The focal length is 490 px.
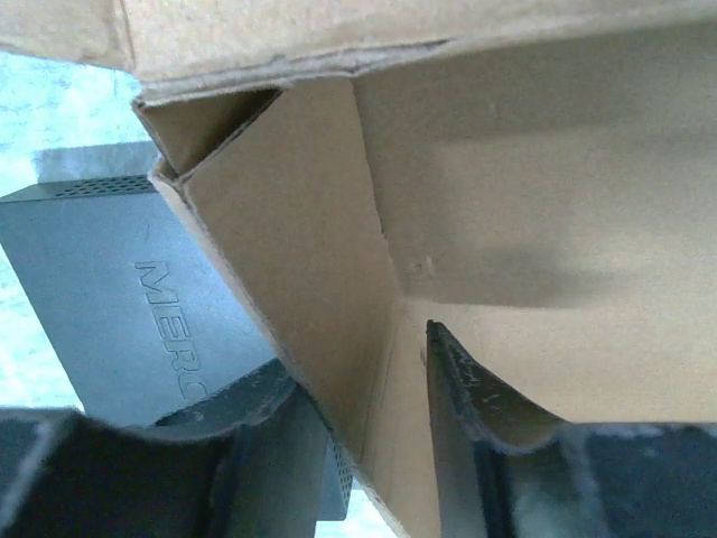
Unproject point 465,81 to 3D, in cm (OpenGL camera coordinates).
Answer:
(2.8, 4.8, -12.3)

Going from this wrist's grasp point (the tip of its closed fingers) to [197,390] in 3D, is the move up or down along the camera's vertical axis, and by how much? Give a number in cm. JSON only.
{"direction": "down", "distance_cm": 3.0}

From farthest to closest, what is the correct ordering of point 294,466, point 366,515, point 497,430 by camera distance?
point 366,515
point 294,466
point 497,430

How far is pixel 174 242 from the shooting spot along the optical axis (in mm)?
167

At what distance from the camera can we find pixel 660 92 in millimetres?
115

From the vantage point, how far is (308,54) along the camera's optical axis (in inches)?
2.22

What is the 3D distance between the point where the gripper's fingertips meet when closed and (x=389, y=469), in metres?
0.040

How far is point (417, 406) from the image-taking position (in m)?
0.165

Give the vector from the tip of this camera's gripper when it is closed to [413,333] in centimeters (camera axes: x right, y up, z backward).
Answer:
(1.2, -0.5, -2.2)

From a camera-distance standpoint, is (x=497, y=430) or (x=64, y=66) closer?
(x=497, y=430)

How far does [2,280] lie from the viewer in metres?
0.215

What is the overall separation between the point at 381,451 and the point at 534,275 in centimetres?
7.3

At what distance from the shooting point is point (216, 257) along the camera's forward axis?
8.0 centimetres

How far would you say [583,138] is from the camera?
125 millimetres

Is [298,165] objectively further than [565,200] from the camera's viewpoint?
No

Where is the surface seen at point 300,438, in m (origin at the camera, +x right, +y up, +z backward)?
(-0.011, -0.034, -0.098)

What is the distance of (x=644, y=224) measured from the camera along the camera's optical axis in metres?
0.136

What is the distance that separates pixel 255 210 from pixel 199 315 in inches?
4.08

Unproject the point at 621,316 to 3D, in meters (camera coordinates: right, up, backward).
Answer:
(0.090, -0.016, -0.157)

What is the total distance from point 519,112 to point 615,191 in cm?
3.7

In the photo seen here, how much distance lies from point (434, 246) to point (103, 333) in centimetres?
12.8

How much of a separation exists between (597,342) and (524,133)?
0.274 feet

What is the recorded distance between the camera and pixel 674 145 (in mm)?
122

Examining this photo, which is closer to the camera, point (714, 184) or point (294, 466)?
point (294, 466)

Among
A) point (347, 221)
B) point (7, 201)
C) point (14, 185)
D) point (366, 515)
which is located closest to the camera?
point (347, 221)

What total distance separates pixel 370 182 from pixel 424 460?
95 millimetres

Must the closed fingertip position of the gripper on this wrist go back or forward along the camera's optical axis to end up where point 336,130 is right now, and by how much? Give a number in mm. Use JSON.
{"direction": "back", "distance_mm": 30}
